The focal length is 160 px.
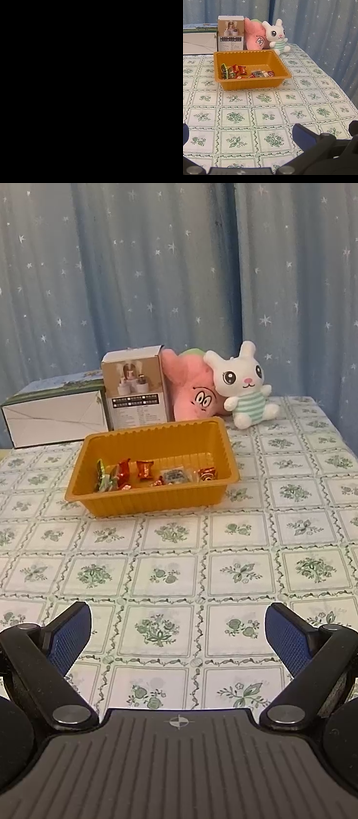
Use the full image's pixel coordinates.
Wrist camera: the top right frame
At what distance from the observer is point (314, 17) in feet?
3.27

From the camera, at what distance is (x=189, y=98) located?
1.593 feet

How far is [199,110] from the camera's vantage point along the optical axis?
451 millimetres

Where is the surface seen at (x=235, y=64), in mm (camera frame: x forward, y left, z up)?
(679, 155, 103)

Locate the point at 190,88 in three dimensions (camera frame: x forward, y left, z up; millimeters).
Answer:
(529, 292, -3)

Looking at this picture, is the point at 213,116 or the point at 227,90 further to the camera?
the point at 227,90

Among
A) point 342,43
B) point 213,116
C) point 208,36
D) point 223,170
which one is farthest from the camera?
point 342,43

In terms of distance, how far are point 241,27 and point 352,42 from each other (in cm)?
86.8

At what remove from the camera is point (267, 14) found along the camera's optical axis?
3.024 ft

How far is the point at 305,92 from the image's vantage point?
0.61 meters

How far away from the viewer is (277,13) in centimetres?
92.4

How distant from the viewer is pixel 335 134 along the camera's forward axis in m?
0.46

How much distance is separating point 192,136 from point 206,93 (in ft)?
0.61

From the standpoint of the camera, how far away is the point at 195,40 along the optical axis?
69.7cm

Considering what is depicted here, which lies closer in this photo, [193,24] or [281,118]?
[281,118]

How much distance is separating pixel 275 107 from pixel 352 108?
32.1 cm

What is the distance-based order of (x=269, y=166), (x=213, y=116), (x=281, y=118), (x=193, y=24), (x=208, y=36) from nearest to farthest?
(x=269, y=166) < (x=213, y=116) < (x=281, y=118) < (x=208, y=36) < (x=193, y=24)

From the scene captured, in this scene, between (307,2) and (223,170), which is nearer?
(223,170)

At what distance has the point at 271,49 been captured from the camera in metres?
0.90

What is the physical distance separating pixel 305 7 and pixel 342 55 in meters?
0.47

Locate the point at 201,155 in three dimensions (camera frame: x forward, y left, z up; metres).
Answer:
(0.334, 0.164, -0.169)

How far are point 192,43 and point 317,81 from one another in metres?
0.63

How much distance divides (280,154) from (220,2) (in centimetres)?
97.3
